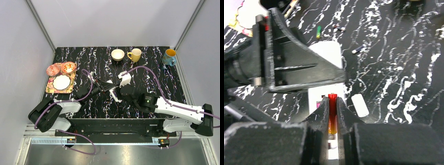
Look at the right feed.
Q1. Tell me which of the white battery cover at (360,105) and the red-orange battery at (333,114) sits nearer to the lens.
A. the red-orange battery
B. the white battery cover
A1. A

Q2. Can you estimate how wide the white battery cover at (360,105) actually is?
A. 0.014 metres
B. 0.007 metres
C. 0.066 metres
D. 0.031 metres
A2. D

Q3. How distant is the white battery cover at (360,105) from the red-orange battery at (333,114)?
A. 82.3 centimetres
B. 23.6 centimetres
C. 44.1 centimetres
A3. B

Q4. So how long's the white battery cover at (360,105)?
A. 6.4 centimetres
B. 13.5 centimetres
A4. A

